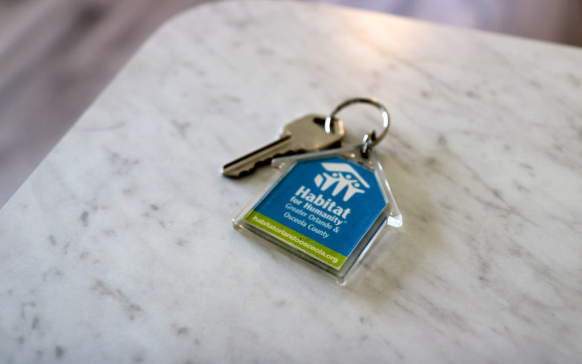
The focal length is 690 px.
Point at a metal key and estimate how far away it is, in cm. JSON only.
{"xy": [289, 144], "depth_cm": 26.9}
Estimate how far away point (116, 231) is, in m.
0.245
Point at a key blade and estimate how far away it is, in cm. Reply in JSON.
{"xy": [260, 157], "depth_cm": 26.4}
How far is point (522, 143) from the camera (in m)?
0.271
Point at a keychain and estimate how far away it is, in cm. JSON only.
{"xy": [320, 194], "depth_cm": 24.5}
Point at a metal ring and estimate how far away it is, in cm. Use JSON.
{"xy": [362, 101], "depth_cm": 27.6}
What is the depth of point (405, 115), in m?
0.285
